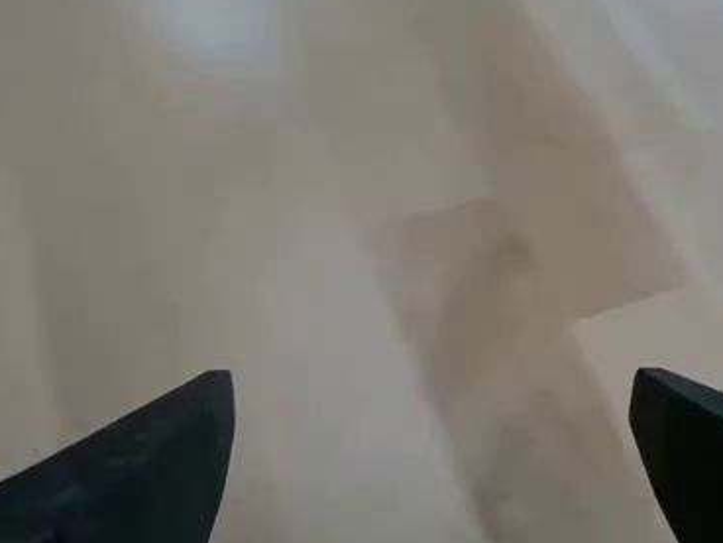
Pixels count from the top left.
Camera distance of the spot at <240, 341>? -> I'd say 18 centimetres.
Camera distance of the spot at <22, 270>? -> I'd say 18 centimetres.
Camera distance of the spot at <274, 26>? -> I'd say 24 centimetres.
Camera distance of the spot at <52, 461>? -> I'd say 7 centimetres.
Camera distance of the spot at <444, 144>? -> I'd say 22 centimetres.
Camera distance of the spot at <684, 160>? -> I'd say 22 centimetres.
